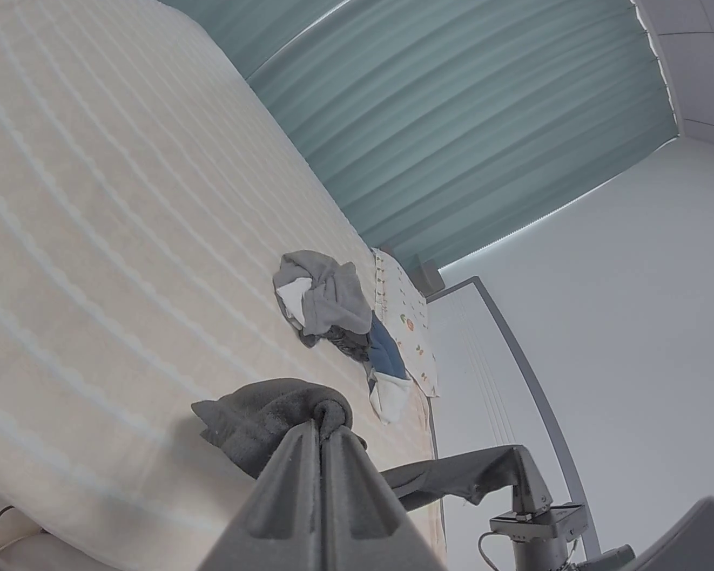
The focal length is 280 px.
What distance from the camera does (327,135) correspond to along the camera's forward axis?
4.994ft

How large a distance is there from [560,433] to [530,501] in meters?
0.77

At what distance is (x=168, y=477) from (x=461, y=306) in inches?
57.87

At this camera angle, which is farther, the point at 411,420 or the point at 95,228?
the point at 411,420

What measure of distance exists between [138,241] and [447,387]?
1.17 meters

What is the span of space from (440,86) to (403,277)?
1.10 metres

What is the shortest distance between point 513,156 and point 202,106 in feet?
5.53

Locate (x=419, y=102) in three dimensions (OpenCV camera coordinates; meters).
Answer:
(0.375, -1.024, 1.406)

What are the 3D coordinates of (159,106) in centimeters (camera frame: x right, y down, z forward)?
(-42.2, -40.0, 45.2)

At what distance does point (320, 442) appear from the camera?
82mm

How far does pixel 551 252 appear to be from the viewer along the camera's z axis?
1.41 m

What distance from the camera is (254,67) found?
1297 mm

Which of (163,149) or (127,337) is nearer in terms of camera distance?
(127,337)

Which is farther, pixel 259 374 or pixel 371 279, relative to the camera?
pixel 371 279

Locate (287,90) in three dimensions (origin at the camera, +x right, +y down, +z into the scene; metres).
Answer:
(-0.376, -1.135, 1.384)

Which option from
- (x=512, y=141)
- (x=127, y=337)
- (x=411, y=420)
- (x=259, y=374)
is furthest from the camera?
(x=512, y=141)

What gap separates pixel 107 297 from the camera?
0.808 feet

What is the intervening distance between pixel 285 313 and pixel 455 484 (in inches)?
16.92

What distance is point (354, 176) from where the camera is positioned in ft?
5.41

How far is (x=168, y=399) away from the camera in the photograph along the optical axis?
0.27 m

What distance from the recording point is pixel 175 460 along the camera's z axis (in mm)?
239

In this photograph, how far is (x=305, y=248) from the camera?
31.37 inches

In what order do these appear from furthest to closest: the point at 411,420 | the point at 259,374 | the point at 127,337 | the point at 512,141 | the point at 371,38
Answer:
the point at 512,141, the point at 371,38, the point at 411,420, the point at 259,374, the point at 127,337
